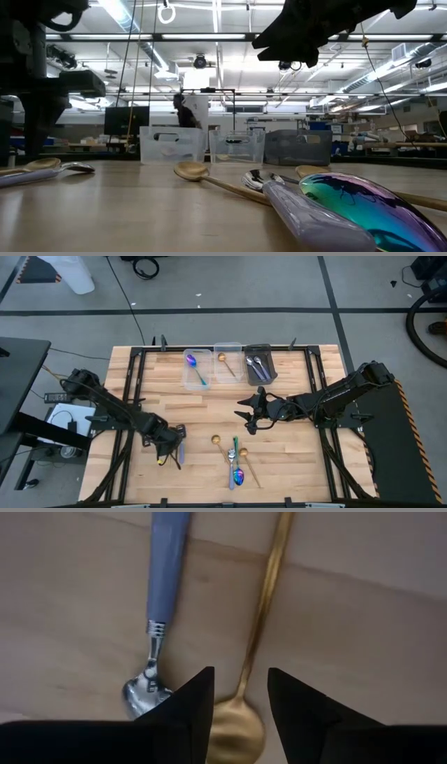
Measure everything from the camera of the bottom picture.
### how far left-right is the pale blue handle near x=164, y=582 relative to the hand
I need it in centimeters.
I'd say 4.0 cm to the left.

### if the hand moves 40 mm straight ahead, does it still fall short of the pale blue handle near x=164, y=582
nope

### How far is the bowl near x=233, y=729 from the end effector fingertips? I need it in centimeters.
I'd put it at 4.2 cm.

